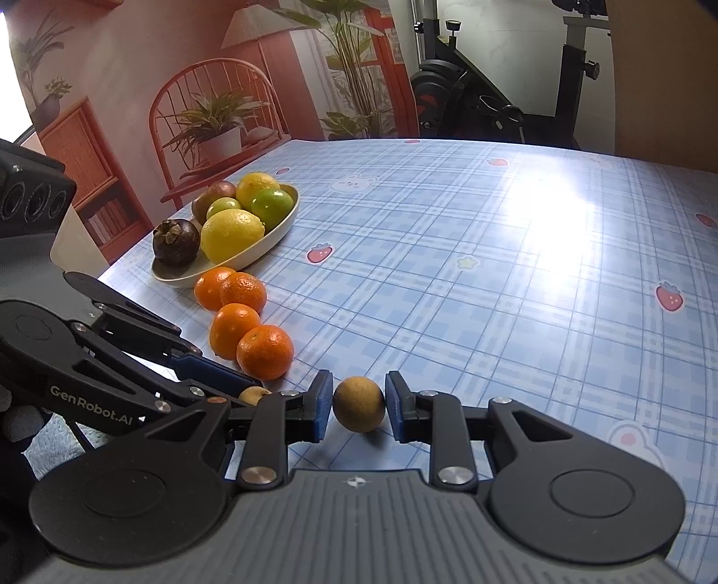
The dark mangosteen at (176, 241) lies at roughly 33.7 centimetres from the camera.
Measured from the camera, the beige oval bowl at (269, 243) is 31.6 centimetres away.
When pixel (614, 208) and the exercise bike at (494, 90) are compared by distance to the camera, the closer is pixel (614, 208).
